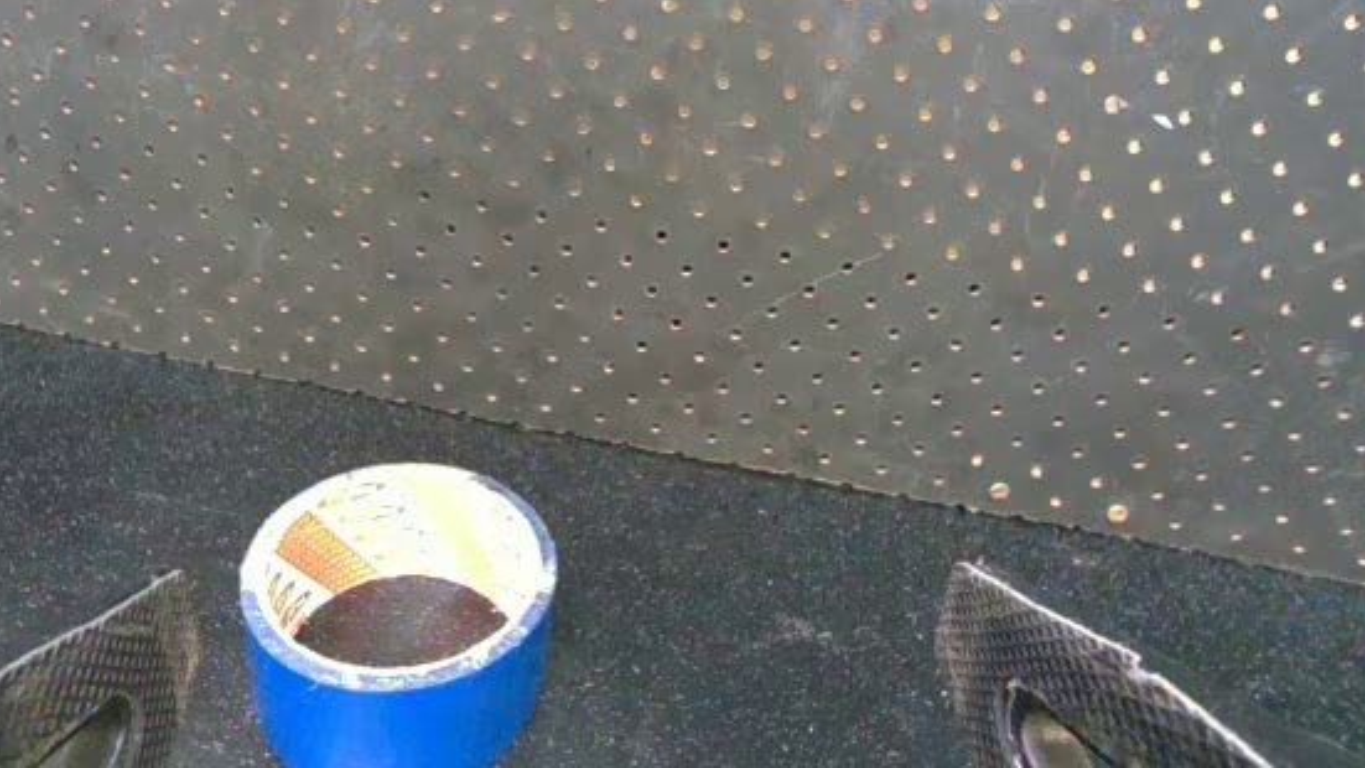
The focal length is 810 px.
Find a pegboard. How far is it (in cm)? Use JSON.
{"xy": [875, 209], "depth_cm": 31.9}
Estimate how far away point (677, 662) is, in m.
0.28
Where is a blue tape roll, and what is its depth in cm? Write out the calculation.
Position in the image: (439, 714)
Edge pixels: (244, 616), (551, 616)
Span in pixels = 551 - 244 = 307 px
True span ≈ 8.3 cm
Distance from the camera = focal length · true span / span in pixels = 810 · 8.3 / 307 = 21.9 cm
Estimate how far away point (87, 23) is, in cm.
34.4
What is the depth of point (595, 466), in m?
0.36
